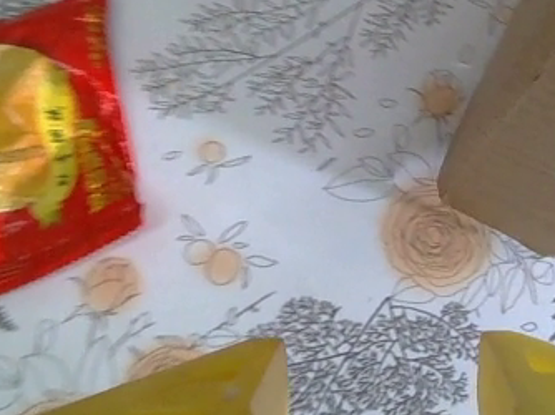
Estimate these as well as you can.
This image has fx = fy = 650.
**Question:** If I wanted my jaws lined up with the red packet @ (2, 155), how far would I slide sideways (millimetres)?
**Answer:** left 128

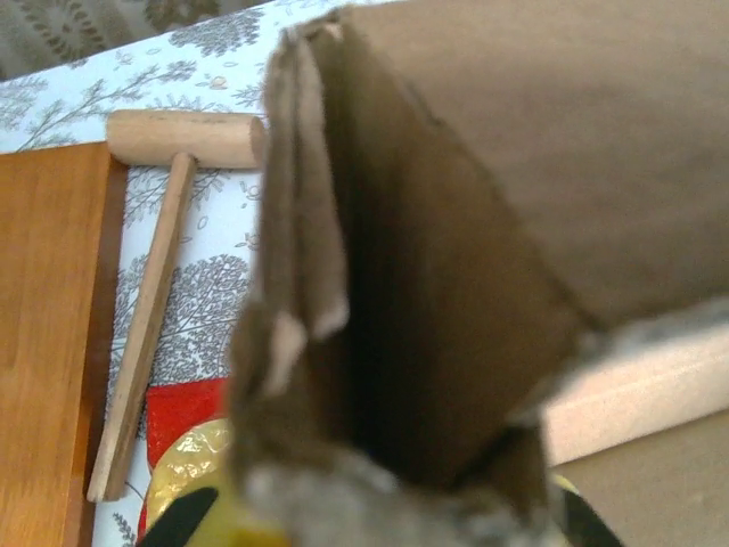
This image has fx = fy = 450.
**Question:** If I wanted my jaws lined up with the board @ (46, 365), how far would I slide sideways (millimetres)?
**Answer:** left 132

